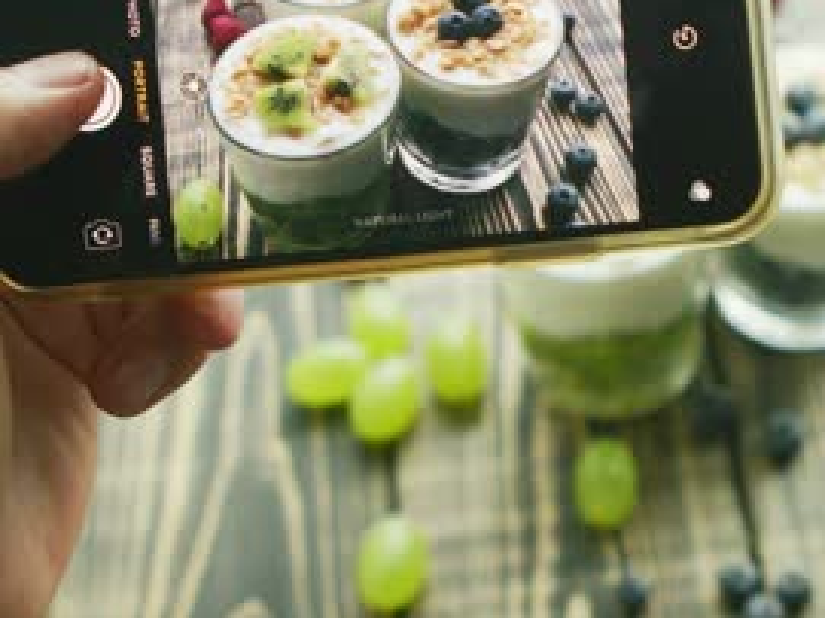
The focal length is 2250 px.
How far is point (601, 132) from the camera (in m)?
0.57
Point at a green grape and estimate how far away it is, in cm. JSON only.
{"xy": [391, 564], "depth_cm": 63.2}
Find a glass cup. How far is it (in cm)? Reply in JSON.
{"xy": [823, 205], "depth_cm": 64.1}
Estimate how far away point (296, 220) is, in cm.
56.2
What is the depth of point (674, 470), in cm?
66.5
